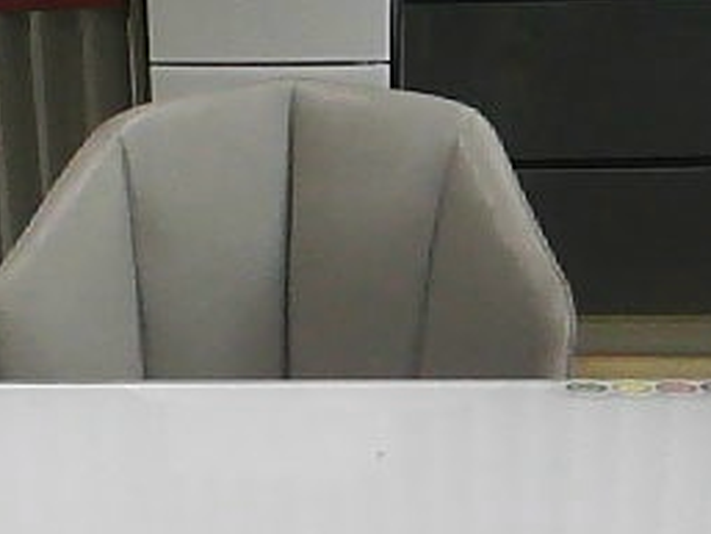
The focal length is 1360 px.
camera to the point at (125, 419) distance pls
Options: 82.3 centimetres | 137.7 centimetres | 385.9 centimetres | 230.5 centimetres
82.3 centimetres

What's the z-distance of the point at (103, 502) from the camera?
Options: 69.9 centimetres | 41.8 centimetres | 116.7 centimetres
69.9 centimetres

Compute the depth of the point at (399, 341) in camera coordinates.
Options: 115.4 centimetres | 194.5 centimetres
115.4 centimetres

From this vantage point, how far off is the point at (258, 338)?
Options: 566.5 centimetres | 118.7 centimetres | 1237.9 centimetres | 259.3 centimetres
118.7 centimetres

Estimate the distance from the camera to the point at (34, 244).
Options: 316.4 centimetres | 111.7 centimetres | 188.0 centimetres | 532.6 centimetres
111.7 centimetres

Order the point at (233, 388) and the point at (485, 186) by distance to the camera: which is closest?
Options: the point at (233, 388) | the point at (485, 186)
the point at (233, 388)

